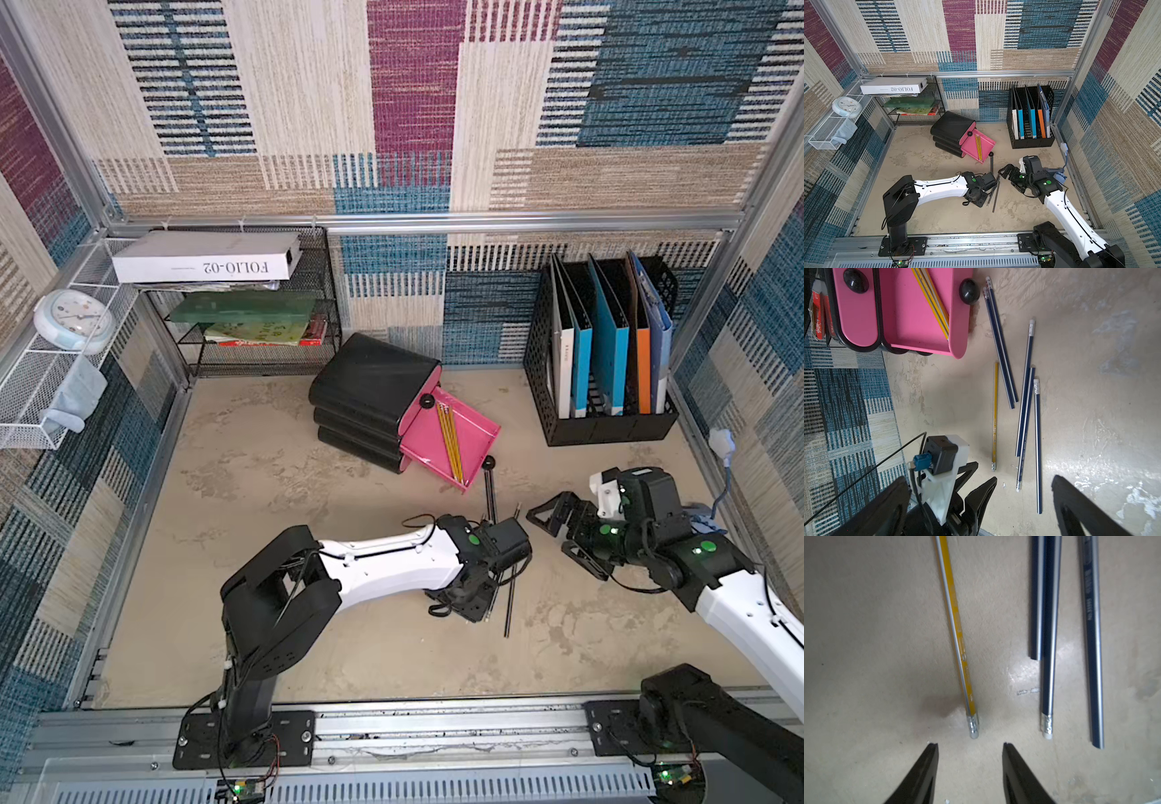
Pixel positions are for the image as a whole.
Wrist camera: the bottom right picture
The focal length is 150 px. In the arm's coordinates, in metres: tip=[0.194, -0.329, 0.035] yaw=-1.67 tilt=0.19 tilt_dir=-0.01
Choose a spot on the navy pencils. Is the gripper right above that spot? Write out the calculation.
Navy pencils: pixel (1091, 640)
Going straight down, the gripper lands at: (974, 730)
Error right in the image ≈ 0.073 m
Error up in the image ≈ 0.064 m
Image right, in the arm's axes = (cos(yaw), sin(yaw)) = (cos(-1.67), sin(-1.67)) = (-0.099, -0.995)
Image up, in the arm's axes = (-sin(yaw), cos(yaw)) = (0.995, -0.099)
Move = error right * image right + error up * image up = 0.073 * (-0.099, -0.995) + 0.064 * (0.995, -0.099) = (0.056, -0.079) m
New position = tip + move = (0.194, -0.329) + (0.056, -0.079) = (0.250, -0.408) m
Length of the move = sqrt(0.056^2 + (-0.079)^2) = 0.097 m
Lined up (within 0.02 m)? 0.097 >= 0.02, so no
